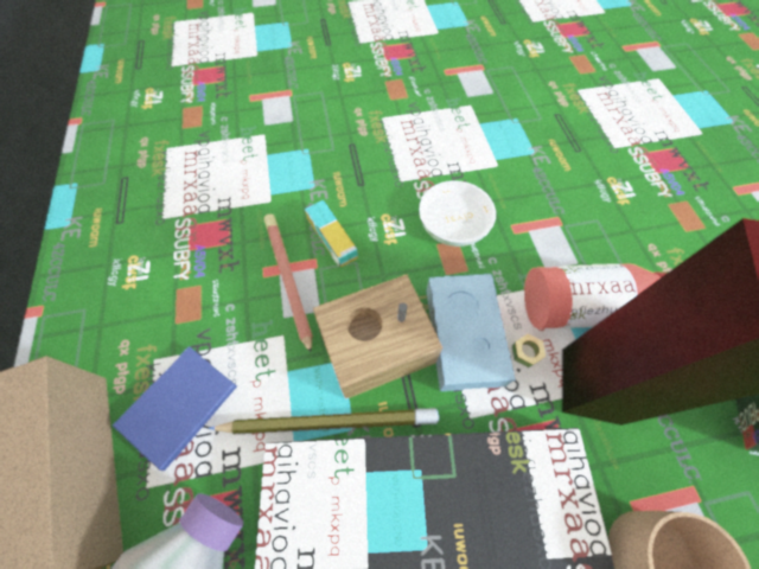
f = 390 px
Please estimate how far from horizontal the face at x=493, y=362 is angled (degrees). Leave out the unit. 0
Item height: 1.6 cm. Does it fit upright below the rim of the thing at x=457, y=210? no
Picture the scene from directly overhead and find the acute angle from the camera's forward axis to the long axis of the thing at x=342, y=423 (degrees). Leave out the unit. 87
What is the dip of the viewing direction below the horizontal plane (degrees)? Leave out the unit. 63
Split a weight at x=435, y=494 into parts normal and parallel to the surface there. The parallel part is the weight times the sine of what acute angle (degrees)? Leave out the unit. 0
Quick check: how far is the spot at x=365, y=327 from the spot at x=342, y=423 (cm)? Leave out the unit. 6.4
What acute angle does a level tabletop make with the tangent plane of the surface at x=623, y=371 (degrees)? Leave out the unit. 90
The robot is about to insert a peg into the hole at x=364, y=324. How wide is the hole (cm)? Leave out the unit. 2.4
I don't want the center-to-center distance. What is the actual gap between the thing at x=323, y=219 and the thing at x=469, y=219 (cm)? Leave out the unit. 5.9
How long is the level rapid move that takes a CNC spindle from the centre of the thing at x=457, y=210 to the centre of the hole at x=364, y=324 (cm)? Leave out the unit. 13.1
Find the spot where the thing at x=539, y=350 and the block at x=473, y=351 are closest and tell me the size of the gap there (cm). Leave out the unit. 0.9
